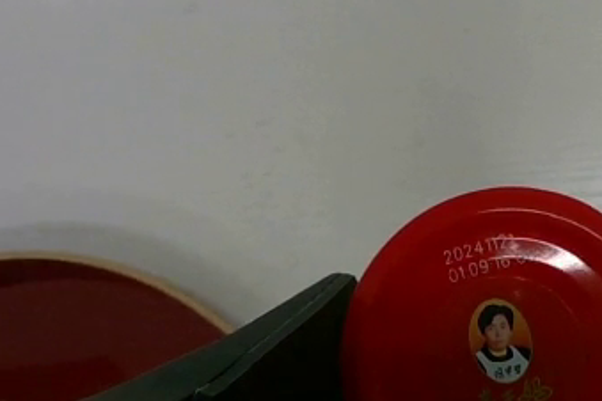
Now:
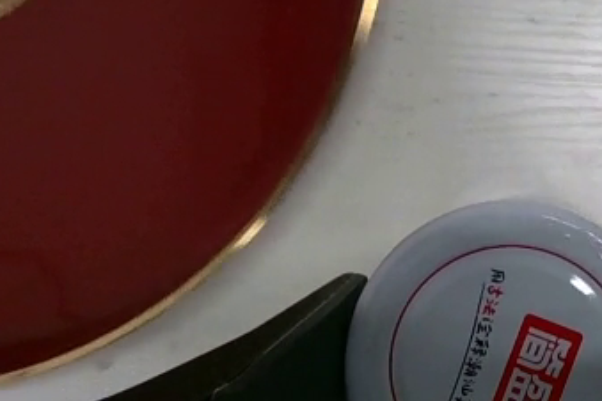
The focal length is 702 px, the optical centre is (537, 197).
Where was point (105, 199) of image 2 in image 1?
out of view
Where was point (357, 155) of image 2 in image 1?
out of view
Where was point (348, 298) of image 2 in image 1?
on the gripper
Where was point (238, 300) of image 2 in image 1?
out of view
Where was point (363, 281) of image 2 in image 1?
on the gripper
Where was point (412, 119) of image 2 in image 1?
out of view
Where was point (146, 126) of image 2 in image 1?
out of view
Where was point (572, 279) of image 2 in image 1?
moved
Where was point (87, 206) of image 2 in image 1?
out of view
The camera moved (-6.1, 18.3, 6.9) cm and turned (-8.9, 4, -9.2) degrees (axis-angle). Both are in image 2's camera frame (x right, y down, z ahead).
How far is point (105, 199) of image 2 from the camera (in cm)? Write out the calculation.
Match in image 1: out of view, so can't triangulate
Depth: about 22.9 cm
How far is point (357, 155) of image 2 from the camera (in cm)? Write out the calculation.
Match in image 1: out of view, so can't triangulate
Depth: about 23.4 cm
